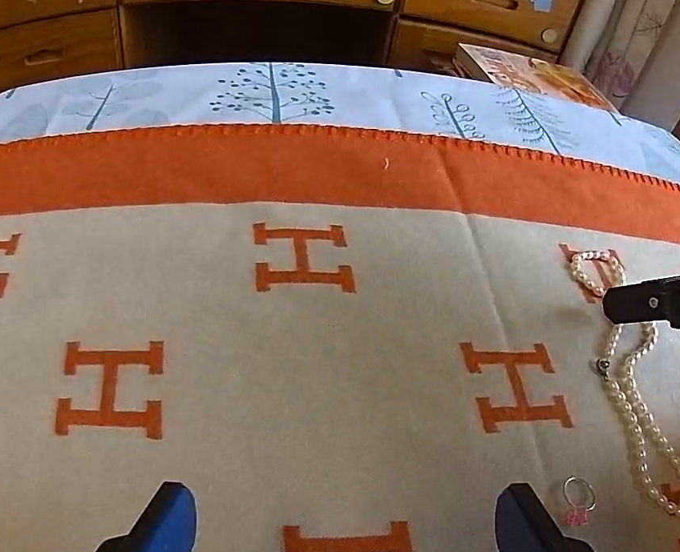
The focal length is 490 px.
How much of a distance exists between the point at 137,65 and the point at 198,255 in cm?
83.6

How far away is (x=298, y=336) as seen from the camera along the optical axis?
206mm

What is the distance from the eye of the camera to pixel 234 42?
2.975 ft

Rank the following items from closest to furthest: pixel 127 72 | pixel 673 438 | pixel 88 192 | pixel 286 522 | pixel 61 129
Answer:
1. pixel 286 522
2. pixel 673 438
3. pixel 88 192
4. pixel 61 129
5. pixel 127 72

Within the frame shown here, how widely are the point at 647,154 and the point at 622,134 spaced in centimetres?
3.0

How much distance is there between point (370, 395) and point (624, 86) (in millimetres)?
968

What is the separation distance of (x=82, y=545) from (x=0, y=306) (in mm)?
124

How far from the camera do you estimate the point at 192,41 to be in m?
0.899

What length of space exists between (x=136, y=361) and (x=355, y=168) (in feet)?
0.543

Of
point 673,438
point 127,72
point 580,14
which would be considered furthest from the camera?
point 580,14

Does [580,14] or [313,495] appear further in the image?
[580,14]

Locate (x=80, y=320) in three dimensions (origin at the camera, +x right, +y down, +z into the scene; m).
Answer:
(-0.115, 0.016, 0.198)

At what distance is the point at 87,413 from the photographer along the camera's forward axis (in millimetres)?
171

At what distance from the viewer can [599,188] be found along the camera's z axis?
321mm

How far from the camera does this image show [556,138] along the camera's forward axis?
362 millimetres

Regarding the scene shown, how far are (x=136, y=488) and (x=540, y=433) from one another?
0.539ft

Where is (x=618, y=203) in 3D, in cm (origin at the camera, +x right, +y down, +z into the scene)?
(20.0, -6.0, 31.5)

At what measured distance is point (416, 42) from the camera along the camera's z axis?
84.8 cm

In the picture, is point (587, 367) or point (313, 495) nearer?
point (313, 495)

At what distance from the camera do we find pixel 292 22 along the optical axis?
0.854m

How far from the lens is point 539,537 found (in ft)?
0.268

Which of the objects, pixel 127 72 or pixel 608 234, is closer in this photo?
pixel 608 234

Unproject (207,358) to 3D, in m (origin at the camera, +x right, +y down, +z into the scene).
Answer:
(-0.054, 0.033, 0.194)
